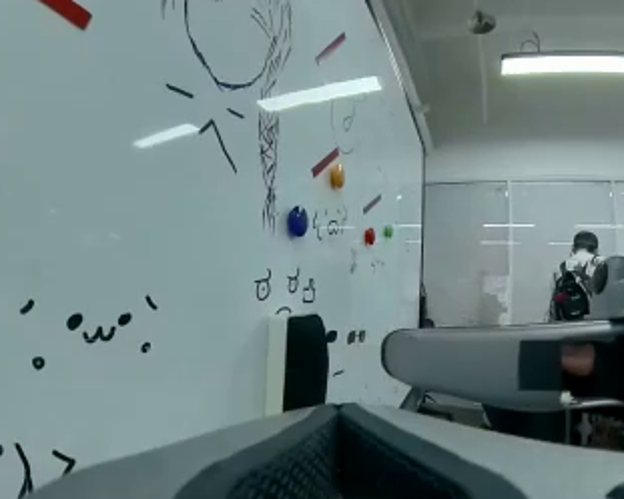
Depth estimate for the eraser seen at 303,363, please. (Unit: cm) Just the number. 24
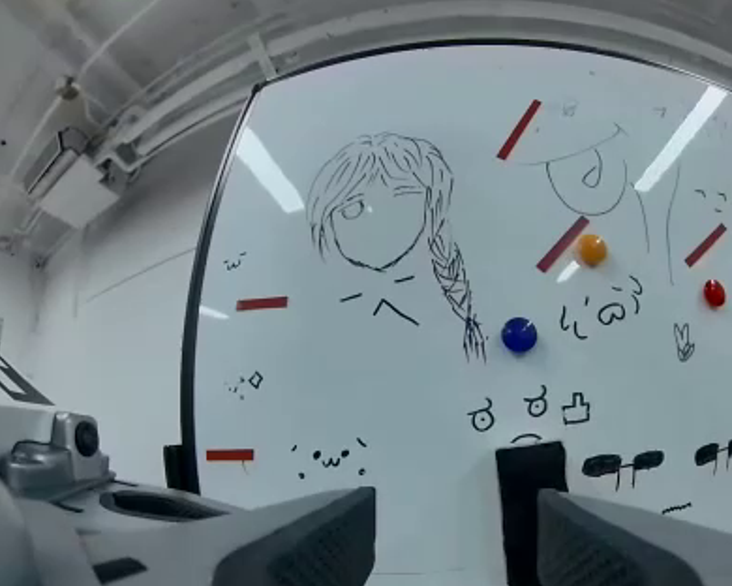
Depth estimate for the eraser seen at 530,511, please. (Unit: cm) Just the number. 13
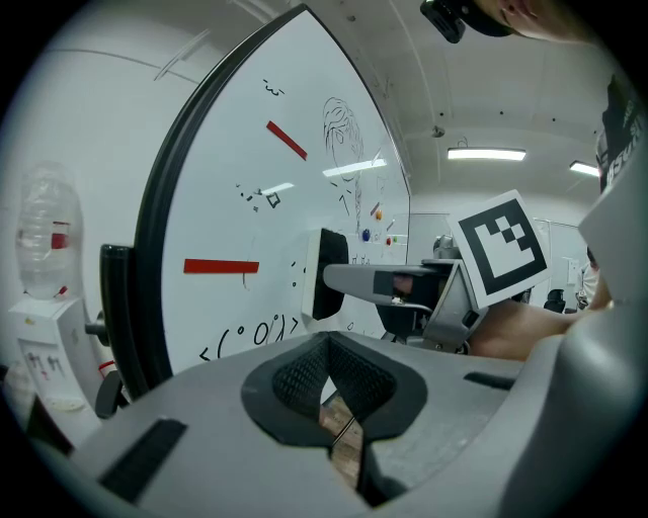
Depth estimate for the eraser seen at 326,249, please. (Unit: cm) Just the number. 19
